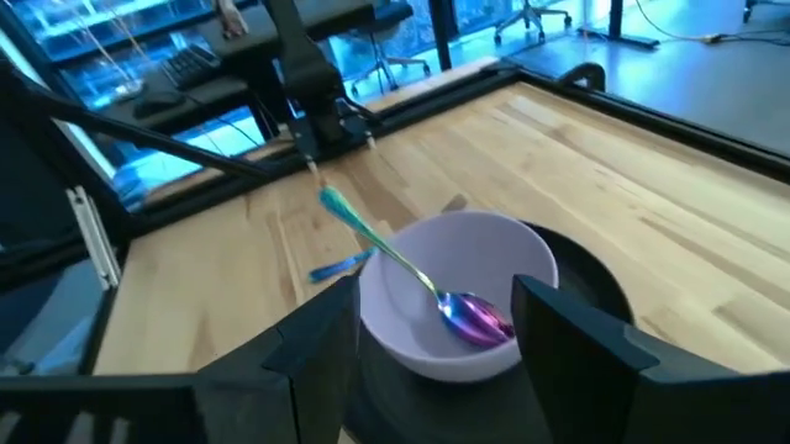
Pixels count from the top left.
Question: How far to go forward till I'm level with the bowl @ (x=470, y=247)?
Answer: around 0.238 m

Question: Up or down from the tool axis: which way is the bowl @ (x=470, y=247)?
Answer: down

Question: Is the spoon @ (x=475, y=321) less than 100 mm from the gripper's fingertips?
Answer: nope

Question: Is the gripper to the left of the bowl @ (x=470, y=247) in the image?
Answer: yep

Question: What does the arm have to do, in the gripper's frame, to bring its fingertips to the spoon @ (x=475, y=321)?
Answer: right by 0.048 m / down by 0.133 m / forward by 0.183 m

